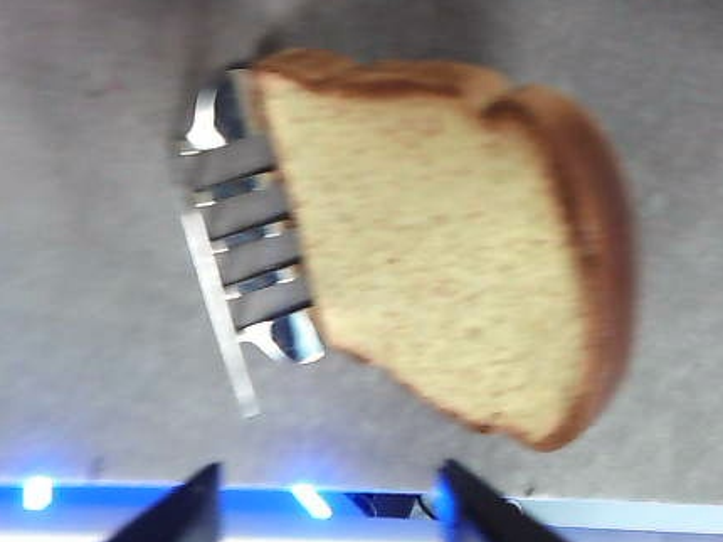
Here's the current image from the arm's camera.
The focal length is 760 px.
Q1. Next target the slice at (459, 201): what gripper-frame move gets the fingertips there?
A1. right by 3.4 cm, up by 3.3 cm, forward by 8.7 cm

